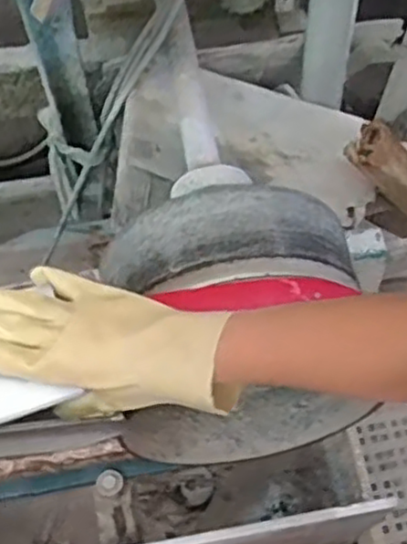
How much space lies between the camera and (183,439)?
781 millimetres

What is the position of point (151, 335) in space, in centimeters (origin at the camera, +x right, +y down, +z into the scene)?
(-3.7, 4.5, 50.3)

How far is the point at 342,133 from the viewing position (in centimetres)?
107.2

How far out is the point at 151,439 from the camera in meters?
0.761

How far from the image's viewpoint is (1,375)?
1.754 ft

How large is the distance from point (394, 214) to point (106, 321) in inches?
27.48

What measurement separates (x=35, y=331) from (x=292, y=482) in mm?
881

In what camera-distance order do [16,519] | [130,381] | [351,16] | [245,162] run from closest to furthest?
1. [130,381]
2. [351,16]
3. [245,162]
4. [16,519]

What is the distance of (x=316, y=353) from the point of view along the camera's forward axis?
0.444 metres

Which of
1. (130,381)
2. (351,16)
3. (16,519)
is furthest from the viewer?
(16,519)

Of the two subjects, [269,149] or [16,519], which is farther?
[16,519]

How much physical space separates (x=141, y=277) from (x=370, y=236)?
16.55 inches

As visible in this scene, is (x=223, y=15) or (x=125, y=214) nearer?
(x=125, y=214)

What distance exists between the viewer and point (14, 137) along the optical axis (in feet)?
5.044

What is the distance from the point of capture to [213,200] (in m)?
0.650

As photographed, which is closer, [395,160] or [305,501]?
[395,160]

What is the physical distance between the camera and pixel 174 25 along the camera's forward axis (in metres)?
0.936

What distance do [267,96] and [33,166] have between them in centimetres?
70.1

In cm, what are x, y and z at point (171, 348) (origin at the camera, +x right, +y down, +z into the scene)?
(-2.2, 5.3, 49.4)

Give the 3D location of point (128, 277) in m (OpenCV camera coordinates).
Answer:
(-0.071, 0.006, 0.681)

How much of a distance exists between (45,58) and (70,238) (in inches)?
26.97

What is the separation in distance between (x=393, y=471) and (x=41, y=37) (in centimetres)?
79.4

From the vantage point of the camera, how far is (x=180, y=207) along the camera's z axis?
66.2 cm
